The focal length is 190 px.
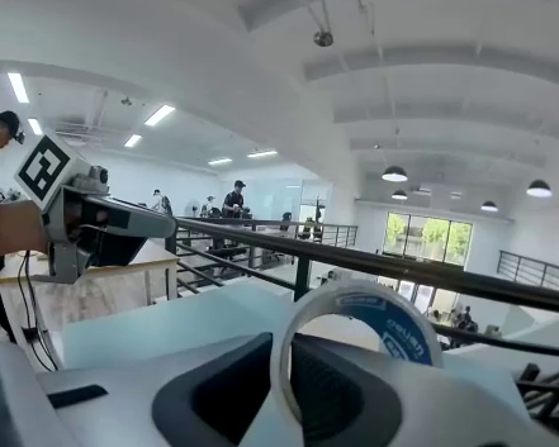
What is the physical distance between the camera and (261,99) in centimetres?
250.2

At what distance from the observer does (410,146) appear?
4.336 m

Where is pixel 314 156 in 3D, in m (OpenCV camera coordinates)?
(0.739, -1.422, 3.949)

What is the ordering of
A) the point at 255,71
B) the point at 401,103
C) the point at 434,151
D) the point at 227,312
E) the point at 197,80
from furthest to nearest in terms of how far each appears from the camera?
the point at 434,151 → the point at 401,103 → the point at 255,71 → the point at 197,80 → the point at 227,312

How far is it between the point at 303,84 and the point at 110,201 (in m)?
3.984

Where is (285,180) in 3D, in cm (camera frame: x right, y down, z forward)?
(17.5, -120.7, 533.9)

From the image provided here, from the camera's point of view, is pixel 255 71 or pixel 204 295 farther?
pixel 255 71

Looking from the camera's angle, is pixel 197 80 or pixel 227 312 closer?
pixel 227 312

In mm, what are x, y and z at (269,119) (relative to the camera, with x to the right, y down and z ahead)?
(-151, -1546, 2710)

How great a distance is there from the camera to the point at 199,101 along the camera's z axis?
1.807m

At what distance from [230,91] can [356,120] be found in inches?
123.28

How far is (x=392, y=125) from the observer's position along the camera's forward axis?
396.0 centimetres

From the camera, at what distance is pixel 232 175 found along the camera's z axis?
19.474 feet

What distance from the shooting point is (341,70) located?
2.725 metres

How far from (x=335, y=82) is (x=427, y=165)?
12.723 feet

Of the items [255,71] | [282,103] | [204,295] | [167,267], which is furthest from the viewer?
[282,103]

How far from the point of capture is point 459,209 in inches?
175.56

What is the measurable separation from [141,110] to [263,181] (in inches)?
149.19

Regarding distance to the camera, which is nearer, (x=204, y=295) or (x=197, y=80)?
(x=204, y=295)

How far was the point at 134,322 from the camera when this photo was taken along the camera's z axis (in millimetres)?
495

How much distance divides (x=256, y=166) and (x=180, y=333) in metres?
5.581

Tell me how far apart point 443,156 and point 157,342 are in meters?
6.692

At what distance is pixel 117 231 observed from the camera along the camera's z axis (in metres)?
0.172
